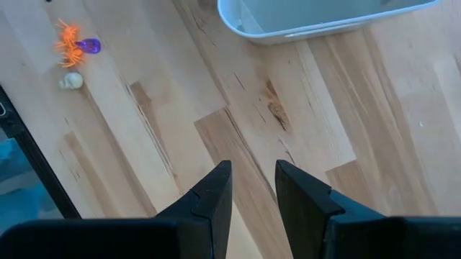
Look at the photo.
[request] Hey, the gripper's getting a bit close to the purple trinket at (88,45) — which way should it scoot sideways to back off? Format: JSON
[reply] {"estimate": "right"}
[request] Please say which way the small whitish trinket at (73,82) must be moved horizontally for it to be centred in this photo. Format: JSON
[reply] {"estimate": "right"}
